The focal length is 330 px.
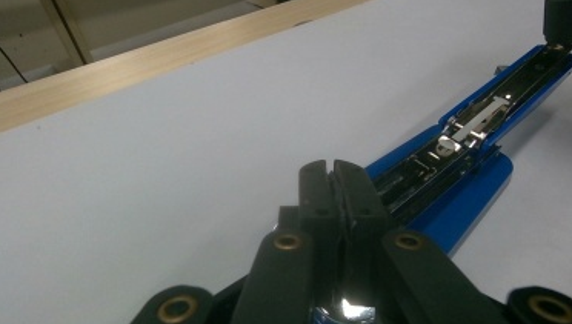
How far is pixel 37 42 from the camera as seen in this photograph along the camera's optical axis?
1089 millimetres

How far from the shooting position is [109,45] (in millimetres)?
1248

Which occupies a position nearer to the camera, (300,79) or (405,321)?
(405,321)

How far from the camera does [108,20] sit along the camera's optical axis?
1.205m

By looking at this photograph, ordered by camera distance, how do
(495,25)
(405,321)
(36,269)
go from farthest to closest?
(495,25) → (36,269) → (405,321)

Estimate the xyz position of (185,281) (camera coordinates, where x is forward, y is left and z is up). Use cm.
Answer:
(13.7, 4.1, -4.9)

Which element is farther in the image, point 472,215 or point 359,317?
point 472,215

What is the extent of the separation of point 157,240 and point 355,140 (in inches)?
4.71

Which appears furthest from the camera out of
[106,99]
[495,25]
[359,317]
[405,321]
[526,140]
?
[495,25]

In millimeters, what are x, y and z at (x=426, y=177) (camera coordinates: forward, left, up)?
(135, -58, -6)

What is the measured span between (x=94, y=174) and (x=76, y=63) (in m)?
1.246

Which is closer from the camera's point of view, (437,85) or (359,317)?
(359,317)

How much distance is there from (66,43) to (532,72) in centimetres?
135.2

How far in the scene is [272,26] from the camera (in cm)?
36.5

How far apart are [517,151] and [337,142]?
0.340ft

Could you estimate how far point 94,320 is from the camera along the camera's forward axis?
5.00 inches

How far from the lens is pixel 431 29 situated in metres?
0.303

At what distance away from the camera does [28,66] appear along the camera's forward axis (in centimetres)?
110.0

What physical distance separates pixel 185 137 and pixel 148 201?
50 millimetres

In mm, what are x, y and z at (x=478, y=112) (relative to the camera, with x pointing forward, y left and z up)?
(161, -95, 24)

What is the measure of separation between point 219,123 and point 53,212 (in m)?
0.098

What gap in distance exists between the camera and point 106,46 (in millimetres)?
1245

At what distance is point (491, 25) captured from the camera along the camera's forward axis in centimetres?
30.9
